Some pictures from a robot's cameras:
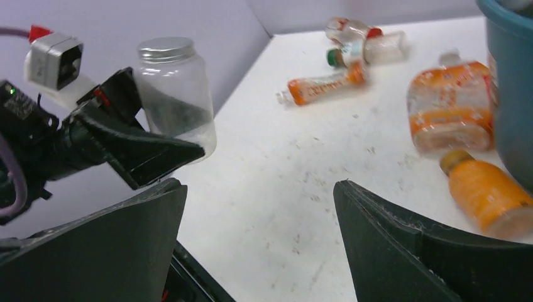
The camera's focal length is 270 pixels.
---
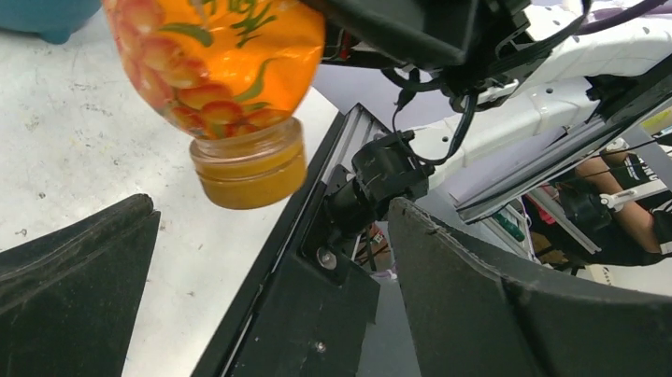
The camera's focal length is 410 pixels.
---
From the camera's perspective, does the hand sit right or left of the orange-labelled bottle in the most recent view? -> right
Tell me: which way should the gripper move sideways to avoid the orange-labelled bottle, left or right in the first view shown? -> left
